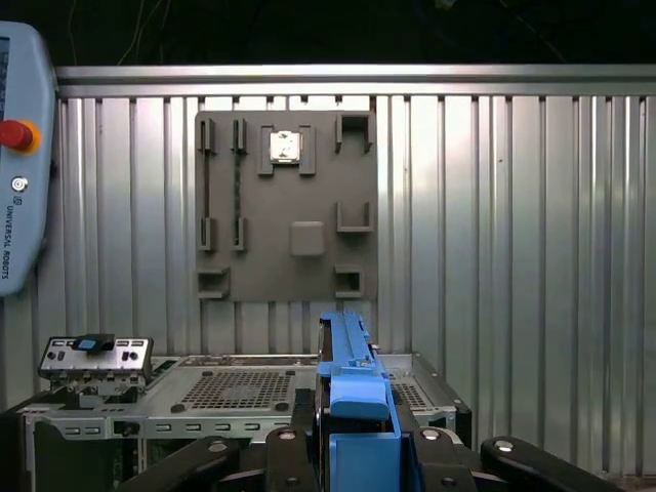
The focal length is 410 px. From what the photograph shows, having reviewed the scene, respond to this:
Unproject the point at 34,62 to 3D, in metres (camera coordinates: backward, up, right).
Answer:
(-0.432, 0.204, -0.316)

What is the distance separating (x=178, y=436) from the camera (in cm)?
30.0

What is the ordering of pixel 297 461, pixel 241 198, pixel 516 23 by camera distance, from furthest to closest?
1. pixel 516 23
2. pixel 241 198
3. pixel 297 461

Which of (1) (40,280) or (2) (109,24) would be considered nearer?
(1) (40,280)

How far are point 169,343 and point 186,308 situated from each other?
48 millimetres

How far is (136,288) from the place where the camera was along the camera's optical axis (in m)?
0.473

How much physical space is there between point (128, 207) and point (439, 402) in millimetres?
394

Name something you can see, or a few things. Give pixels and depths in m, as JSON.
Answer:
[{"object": "grey fixture plate", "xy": [288, 205], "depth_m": 0.461}, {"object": "teach pendant", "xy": [21, 154], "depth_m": 0.431}]

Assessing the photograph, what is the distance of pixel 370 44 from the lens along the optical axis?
1299mm

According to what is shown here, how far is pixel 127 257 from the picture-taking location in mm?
472

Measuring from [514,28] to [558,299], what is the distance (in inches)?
46.35

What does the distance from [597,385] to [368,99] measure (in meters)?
0.435

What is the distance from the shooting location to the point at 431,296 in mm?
476

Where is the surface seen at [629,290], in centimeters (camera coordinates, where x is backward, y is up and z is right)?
(-47.8, -4.7, 36.0)

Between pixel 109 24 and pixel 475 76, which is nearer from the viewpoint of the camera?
pixel 475 76

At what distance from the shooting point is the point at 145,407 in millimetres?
318

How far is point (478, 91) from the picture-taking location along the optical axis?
0.471 metres

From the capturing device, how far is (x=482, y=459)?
0.359 ft
